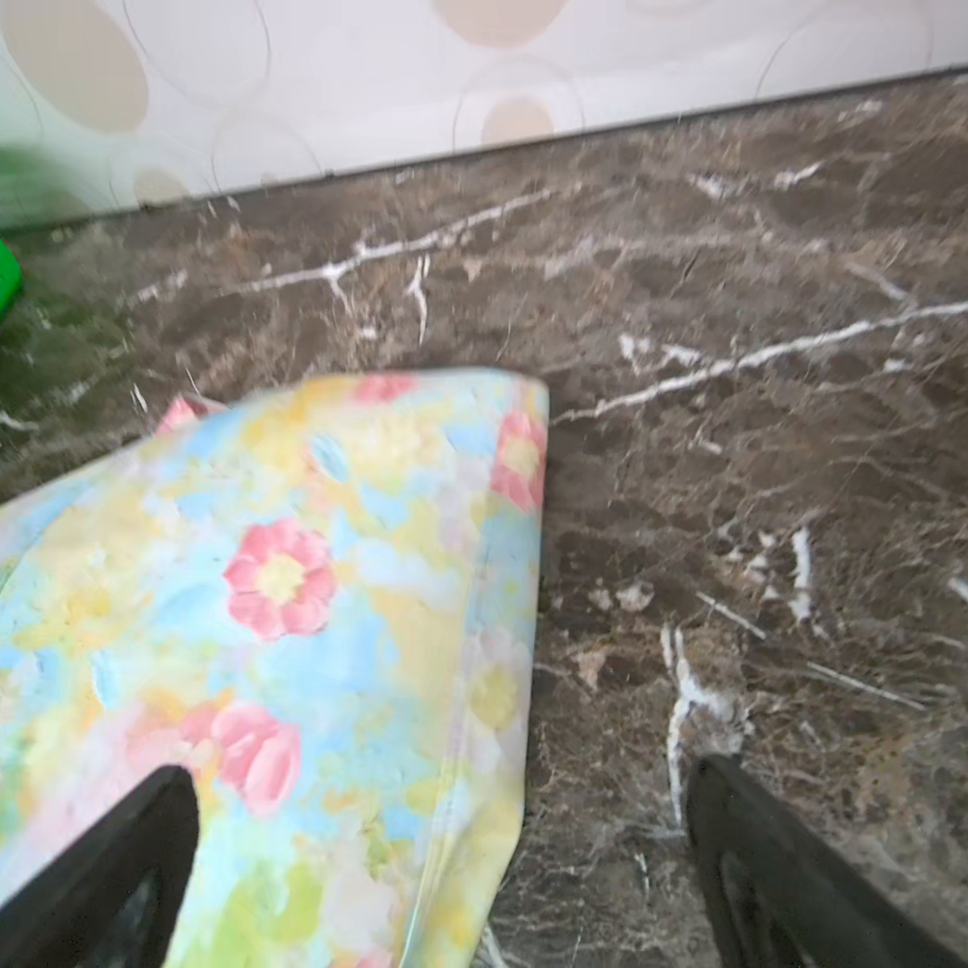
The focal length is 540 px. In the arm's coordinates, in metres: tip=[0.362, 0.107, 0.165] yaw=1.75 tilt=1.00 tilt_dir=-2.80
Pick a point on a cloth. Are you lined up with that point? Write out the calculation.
Cloth: pixel (253, 607)
Going straight down, the gripper lands at: (528, 802)
Error right in the image ≈ -0.104 m
Error up in the image ≈ 0.065 m
Image right, in the arm's axes = (cos(yaw), sin(yaw)) = (cos(1.75), sin(1.75)) = (-0.178, 0.984)
Image up, in the arm's axes = (-sin(yaw), cos(yaw)) = (-0.984, -0.178)
Move = error right × image right + error up × image up = -0.104 × (-0.178, 0.984) + 0.065 × (-0.984, -0.178) = (-0.045, -0.114) m
Target = tip + move = (0.362, 0.107) + (-0.045, -0.114) = (0.317, -0.007) m
Distance to move = √((-0.045)² + (-0.114)²) = 0.123 m
Lined up (within 0.02 m)? 0.123 ≥ 0.02, so no
